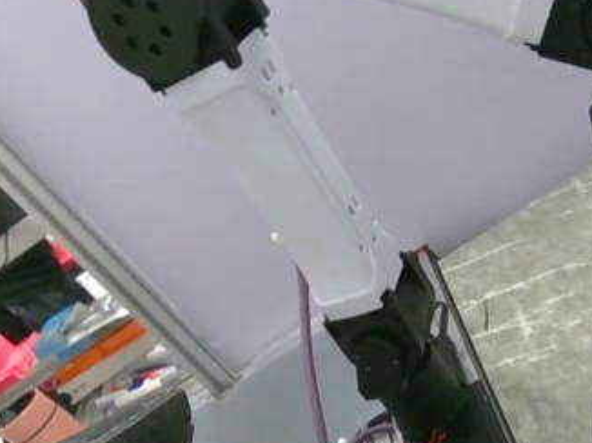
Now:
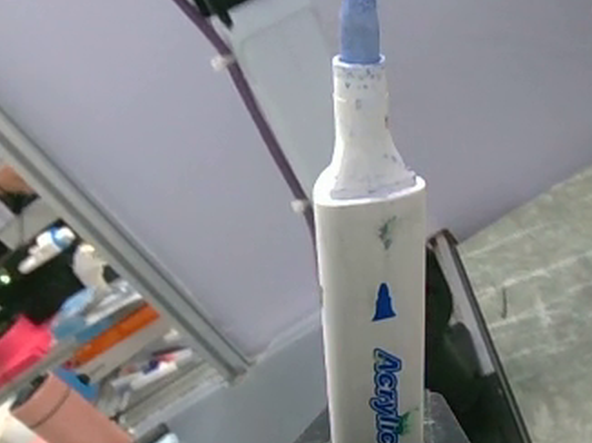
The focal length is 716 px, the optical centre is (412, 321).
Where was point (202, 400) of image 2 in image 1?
hidden
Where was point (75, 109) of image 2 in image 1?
[65, 131]
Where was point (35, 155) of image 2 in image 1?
[25, 175]
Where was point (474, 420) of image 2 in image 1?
[462, 426]
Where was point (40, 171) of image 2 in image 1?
[27, 187]
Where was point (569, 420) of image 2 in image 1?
[552, 423]
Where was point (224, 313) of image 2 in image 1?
[210, 329]
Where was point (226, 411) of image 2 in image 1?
[213, 425]
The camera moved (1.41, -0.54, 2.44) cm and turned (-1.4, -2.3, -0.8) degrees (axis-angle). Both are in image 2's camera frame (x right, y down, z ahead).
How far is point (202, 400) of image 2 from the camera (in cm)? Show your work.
Same point in image 1: hidden, so can't triangulate
Estimated depth ≈ 86.5 cm
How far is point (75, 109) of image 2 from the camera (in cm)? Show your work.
Same point in image 1: (65, 131)
Lens distortion: small
With the camera's turn undone = (65, 131) rotated by (1.4, 2.3, 0.8) degrees = (100, 111)
Parallax in x = 100 - 75 = 25 px
Pixels from centre = 100 - 412 = -312 px
Depth = (focal length * move right - pixels from centre * move ahead) / parallax = (716 * 1.41 - (-312) * 2.44) / 25 = (1009.56 - (-761.28)) / 25 = 1770.84 / 25 = 70.8 cm
